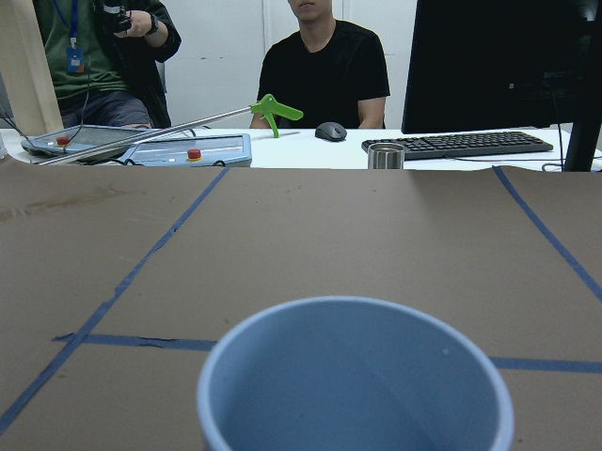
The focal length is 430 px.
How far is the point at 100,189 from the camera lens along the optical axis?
60.5 cm

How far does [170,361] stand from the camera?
0.292 meters

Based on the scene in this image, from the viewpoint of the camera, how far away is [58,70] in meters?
1.563

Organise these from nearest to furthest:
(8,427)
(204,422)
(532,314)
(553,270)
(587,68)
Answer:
(204,422) → (8,427) → (532,314) → (553,270) → (587,68)

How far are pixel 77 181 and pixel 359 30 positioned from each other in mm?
1174

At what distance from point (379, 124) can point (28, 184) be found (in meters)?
1.155

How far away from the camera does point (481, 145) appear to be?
3.518 ft

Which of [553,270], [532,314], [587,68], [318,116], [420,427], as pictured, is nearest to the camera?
[420,427]

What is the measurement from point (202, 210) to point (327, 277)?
213mm

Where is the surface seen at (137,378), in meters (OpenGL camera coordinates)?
(-0.105, -0.099, -0.279)

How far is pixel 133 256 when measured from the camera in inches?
16.87

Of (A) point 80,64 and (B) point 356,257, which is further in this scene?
(A) point 80,64

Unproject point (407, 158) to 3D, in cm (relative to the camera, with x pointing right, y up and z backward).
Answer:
(24.9, 15.5, -102.6)

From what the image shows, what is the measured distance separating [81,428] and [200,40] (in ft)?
8.290

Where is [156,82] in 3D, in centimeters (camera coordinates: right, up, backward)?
(-59.0, 57.6, -176.4)

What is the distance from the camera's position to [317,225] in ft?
1.582

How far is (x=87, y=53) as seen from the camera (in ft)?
5.159

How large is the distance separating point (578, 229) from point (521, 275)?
0.132m

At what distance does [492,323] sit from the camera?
0.321 m

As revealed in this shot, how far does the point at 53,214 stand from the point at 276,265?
0.306 metres

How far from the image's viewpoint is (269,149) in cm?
114.0

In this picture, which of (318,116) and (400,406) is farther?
(318,116)
